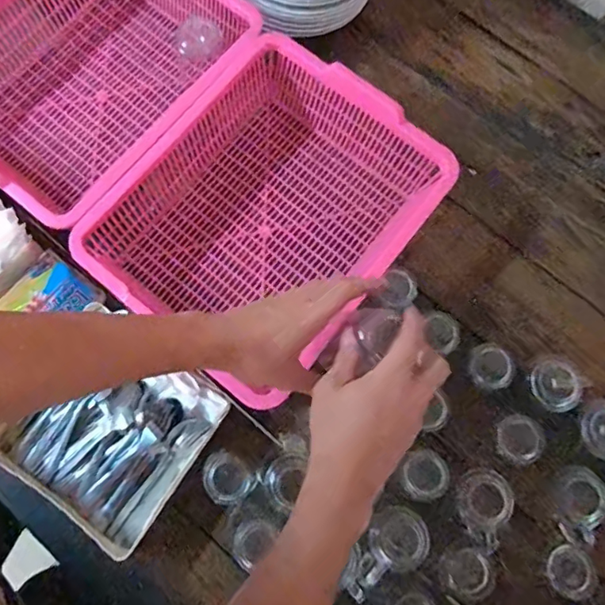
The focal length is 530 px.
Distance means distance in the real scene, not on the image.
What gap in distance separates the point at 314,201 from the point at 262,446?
0.323 meters

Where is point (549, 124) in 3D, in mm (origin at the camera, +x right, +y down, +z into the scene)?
(365, -266, 820)

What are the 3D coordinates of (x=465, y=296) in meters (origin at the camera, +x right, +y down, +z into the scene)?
(0.207, -0.009, 0.708)

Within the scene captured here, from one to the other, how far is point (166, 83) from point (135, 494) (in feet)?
1.804

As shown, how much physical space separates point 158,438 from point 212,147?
37.6 cm

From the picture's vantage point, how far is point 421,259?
2.354ft

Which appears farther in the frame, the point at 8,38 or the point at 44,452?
the point at 8,38

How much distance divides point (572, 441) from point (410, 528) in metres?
0.222

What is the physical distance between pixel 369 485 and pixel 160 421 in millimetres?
281

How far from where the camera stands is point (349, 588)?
1.952ft

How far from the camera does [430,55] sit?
79.7 centimetres

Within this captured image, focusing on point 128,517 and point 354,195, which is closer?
point 128,517

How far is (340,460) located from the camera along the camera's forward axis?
413mm

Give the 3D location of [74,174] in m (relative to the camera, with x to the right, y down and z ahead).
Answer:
(-0.325, -0.183, 0.722)

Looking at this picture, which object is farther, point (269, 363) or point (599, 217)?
point (599, 217)

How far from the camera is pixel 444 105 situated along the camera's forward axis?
78.1 cm

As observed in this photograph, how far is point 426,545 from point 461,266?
1.128ft

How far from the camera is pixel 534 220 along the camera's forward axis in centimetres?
77.4

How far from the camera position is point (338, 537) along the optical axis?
1.342 feet

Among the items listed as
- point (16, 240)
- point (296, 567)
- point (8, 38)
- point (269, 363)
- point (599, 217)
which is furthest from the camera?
point (599, 217)

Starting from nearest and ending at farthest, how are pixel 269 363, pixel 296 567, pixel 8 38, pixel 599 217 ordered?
pixel 296 567 → pixel 269 363 → pixel 8 38 → pixel 599 217

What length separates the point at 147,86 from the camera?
735 millimetres

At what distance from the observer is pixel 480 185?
0.774m
